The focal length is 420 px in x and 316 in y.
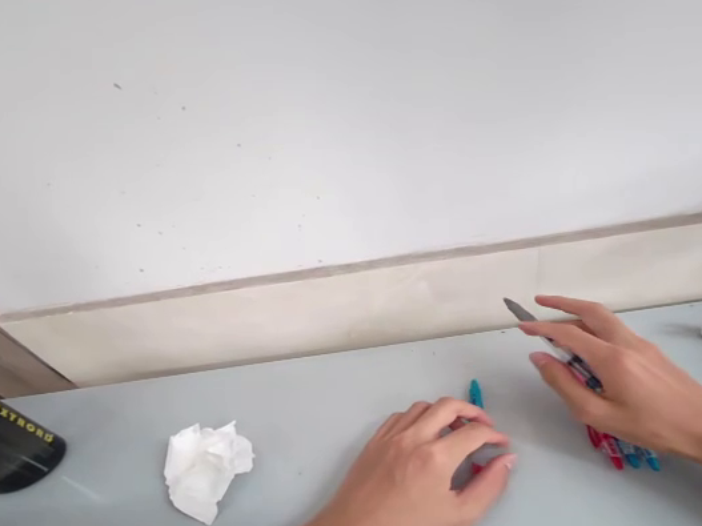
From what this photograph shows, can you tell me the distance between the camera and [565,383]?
28.8 centimetres

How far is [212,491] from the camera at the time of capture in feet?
1.002

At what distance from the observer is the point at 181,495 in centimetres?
31.1

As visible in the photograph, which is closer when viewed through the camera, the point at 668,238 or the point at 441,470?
the point at 441,470

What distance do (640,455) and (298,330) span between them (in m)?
0.347

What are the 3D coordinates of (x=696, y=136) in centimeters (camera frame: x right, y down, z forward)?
(29.8, -14.2, 38.2)

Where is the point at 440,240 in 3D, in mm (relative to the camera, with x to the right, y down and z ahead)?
(89, -28, 427)

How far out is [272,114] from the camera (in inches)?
14.34

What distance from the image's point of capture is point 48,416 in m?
0.454

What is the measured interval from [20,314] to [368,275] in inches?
15.99

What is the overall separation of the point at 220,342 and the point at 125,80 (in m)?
0.334

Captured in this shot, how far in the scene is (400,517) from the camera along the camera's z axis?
0.748 ft

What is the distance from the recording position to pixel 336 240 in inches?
16.98

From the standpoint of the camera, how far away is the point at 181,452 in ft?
1.124

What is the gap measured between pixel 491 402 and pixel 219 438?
10.02 inches

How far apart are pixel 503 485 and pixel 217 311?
35.1 cm

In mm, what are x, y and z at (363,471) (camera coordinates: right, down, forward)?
(9, 191, 267)

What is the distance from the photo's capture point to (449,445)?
10.29 inches

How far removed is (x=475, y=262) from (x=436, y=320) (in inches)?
3.70
